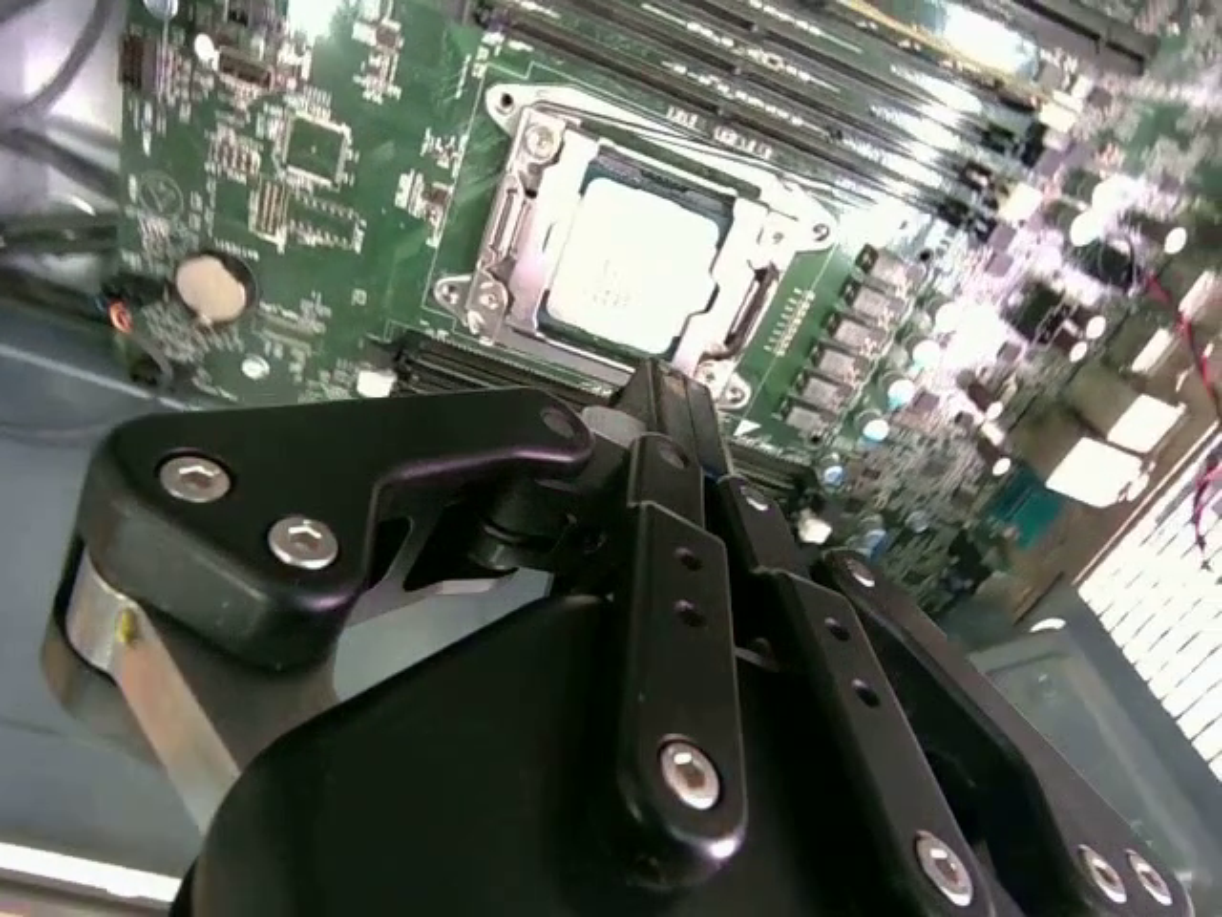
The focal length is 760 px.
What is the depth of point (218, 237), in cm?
22.2
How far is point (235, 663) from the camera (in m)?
0.07
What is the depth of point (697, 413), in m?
0.15
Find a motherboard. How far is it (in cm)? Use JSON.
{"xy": [884, 218], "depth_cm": 21.6}
